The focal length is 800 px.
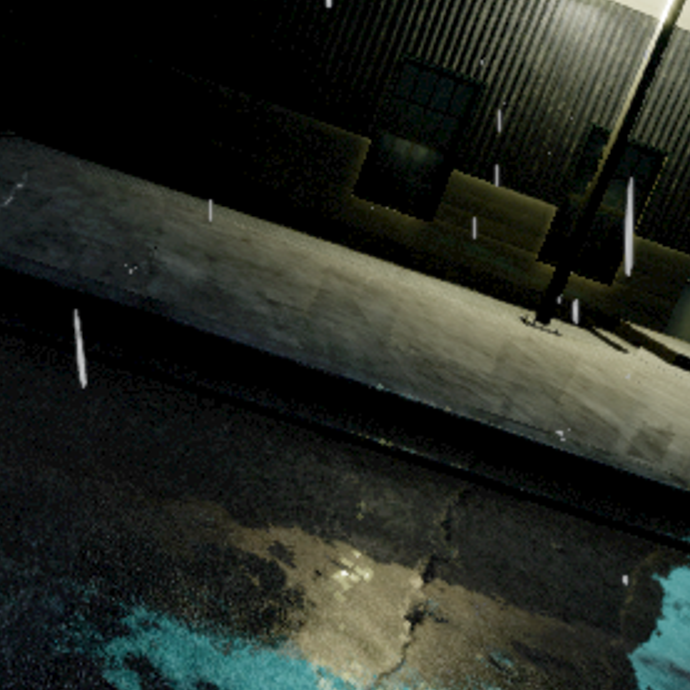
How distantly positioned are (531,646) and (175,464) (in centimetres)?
179

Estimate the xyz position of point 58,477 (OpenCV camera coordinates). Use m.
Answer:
(-1.23, 0.54, 3.40)

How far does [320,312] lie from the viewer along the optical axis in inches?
278

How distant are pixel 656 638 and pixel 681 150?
1172cm

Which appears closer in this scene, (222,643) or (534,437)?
(222,643)

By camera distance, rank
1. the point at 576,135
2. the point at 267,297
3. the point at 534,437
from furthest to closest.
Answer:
1. the point at 576,135
2. the point at 267,297
3. the point at 534,437

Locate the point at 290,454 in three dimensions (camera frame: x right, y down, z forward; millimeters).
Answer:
(-323, 587, 4580)

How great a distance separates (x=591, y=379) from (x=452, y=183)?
5.62 metres

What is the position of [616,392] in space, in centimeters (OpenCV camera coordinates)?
(290, 44, 894)

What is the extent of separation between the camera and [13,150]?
927 cm

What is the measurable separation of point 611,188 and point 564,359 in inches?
228

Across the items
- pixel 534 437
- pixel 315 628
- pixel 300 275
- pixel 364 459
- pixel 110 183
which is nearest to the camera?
pixel 315 628

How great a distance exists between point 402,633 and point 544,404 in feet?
13.0

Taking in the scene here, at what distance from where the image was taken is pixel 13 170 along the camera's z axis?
8058 millimetres

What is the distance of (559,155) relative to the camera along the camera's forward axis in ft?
45.1

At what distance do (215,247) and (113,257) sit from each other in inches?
80.5

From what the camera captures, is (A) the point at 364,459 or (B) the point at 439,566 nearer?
(B) the point at 439,566

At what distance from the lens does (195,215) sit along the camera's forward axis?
31.5 ft

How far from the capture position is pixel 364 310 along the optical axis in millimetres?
7946

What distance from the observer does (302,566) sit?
11.6 feet

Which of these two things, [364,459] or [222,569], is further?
[364,459]

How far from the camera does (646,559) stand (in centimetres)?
525

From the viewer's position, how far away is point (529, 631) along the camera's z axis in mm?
3798
